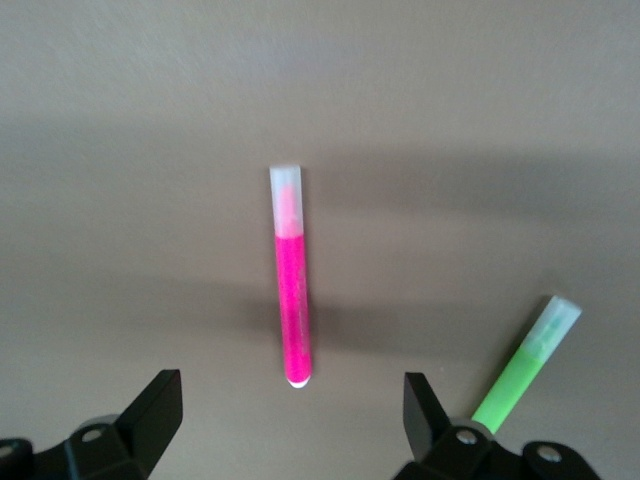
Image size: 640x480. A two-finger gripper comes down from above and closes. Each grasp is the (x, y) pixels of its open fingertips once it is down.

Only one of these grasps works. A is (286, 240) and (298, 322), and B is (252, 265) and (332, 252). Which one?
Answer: B

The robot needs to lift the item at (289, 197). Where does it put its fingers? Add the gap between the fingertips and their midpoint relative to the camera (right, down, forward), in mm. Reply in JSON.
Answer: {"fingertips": [[260, 283], [325, 282]], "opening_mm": 38, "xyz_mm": [-17, 24, 220]}

